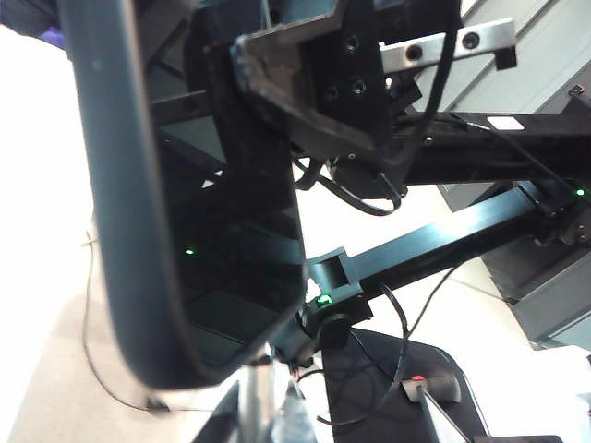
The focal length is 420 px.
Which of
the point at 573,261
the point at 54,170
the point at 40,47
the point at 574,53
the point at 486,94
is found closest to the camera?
the point at 54,170

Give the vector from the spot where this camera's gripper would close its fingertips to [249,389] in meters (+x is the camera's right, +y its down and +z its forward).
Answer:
(-0.003, 0.000, 0.001)

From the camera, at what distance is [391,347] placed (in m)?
0.617

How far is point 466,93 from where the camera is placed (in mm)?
3356

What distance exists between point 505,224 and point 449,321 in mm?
1763

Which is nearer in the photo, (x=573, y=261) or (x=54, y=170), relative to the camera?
(x=54, y=170)

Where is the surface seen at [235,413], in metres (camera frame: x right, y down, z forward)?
(-0.014, 0.039, 0.086)

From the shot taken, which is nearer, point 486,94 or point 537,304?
point 537,304

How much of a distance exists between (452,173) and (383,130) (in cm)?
19.5

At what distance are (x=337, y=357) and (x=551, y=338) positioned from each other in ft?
7.620

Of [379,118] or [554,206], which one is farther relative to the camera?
[554,206]

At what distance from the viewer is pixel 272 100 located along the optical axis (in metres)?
0.096

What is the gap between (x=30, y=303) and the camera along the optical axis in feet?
1.218

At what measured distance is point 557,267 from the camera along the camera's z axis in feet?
7.961

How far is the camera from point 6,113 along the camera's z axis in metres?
0.499

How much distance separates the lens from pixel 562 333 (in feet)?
7.697

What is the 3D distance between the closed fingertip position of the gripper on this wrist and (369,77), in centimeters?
10.9

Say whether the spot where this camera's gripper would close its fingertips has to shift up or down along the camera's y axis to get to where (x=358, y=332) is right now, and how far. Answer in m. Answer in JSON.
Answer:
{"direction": "down", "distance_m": 0.123}

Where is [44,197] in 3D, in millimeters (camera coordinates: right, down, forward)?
(-278, -27, 454)

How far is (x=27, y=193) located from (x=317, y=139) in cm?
43.3

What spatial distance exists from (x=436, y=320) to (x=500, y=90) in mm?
2008

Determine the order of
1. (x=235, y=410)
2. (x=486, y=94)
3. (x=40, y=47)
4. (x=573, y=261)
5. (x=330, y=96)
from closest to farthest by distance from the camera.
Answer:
(x=235, y=410), (x=330, y=96), (x=40, y=47), (x=573, y=261), (x=486, y=94)

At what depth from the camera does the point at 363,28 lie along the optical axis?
0.143 meters

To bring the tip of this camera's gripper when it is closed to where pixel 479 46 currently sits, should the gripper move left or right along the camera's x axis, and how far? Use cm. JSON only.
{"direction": "right", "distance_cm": 7.5}

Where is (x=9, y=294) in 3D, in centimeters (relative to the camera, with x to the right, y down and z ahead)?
(-25.6, 6.3, 36.6)

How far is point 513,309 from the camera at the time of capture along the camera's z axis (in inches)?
100.16
